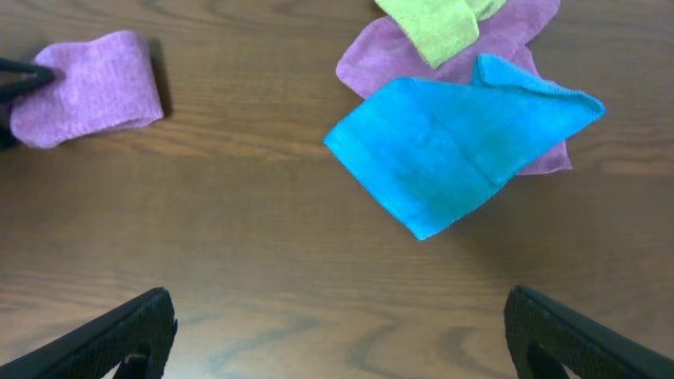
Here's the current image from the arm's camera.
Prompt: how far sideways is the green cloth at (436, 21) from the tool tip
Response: Maybe 5.0 inches to the right.

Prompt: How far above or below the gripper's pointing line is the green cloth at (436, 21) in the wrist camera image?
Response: You need 3.3 inches up.

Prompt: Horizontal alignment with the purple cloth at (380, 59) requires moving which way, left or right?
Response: I'd say right.

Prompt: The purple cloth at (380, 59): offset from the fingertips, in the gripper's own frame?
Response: You'd move 2.3 inches to the right, 1.5 inches up and 15.8 inches forward.

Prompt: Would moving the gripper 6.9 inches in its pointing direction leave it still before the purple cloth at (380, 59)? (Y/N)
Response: Y

